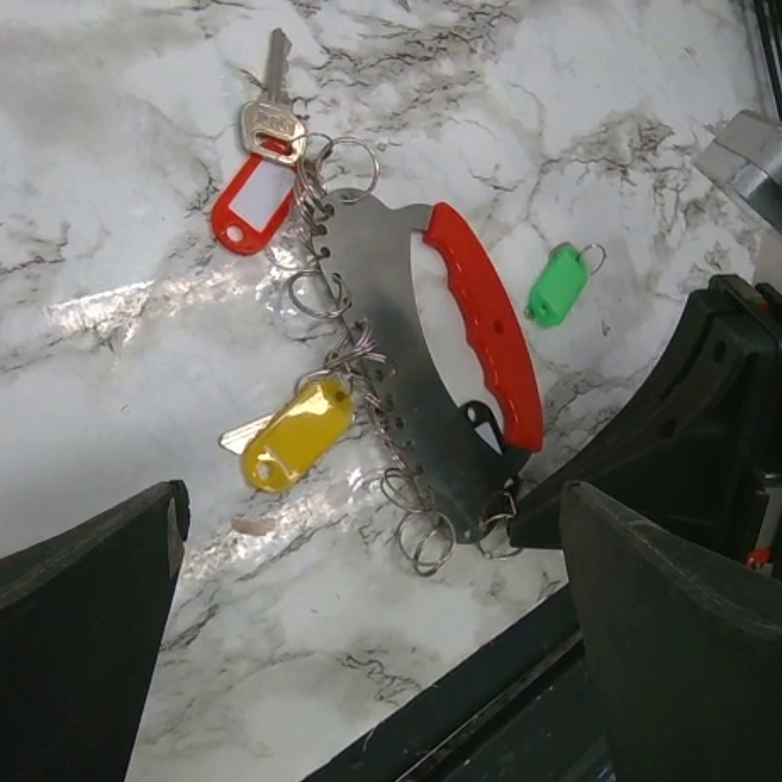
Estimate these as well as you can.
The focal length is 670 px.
If you stood behind the lens, would the red handle seen at (494, 335) be on your right compared to the red-tagged key seen at (250, 211)? Yes
If a scanner read the photo column by column starting from the left, which would it reach first: the red-tagged key seen at (250, 211) or the red handle seen at (494, 335)? The red-tagged key
